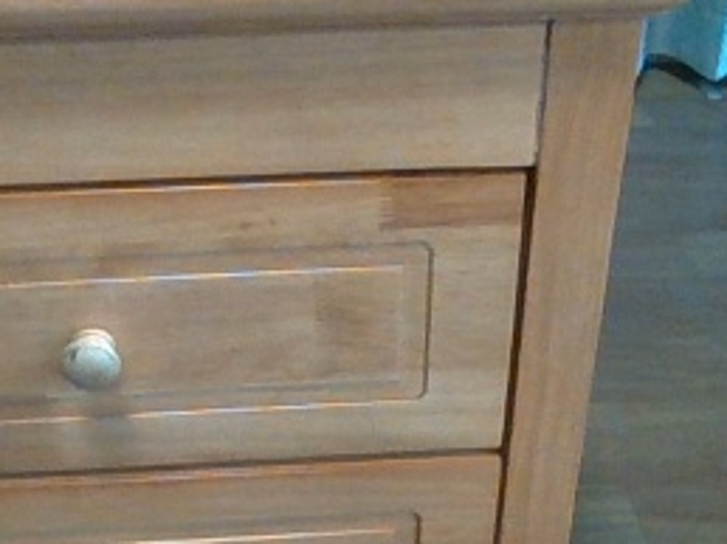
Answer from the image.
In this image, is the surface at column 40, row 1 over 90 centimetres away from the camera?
Nope
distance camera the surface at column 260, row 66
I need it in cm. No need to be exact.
43 centimetres
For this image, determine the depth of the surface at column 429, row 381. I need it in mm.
515 millimetres
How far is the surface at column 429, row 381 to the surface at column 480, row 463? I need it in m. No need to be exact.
0.06 metres
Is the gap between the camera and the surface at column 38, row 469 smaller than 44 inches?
Yep
